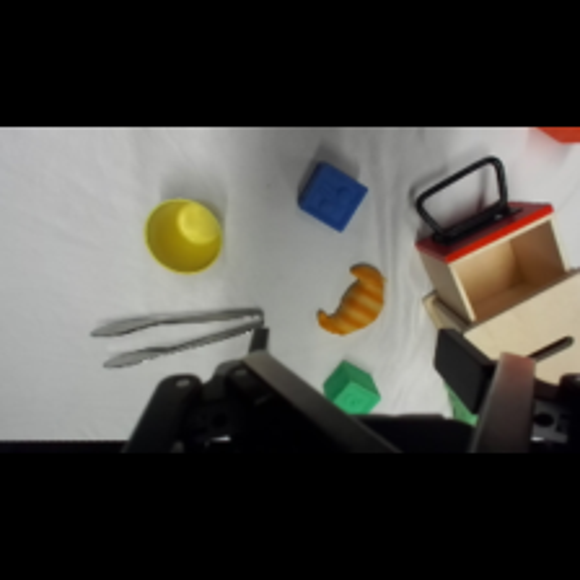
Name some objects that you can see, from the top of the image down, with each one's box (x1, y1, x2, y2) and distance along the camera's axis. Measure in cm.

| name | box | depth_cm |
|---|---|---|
| blue block | [298, 163, 368, 233] | 35.3 |
| wooden toy box | [417, 194, 580, 383] | 44.0 |
| yellow cup | [145, 199, 223, 274] | 39.9 |
| red object | [417, 202, 554, 264] | 33.2 |
| toy croissant | [318, 267, 386, 334] | 42.9 |
| metal tongs | [91, 308, 264, 368] | 45.4 |
| green block | [324, 362, 381, 414] | 45.1 |

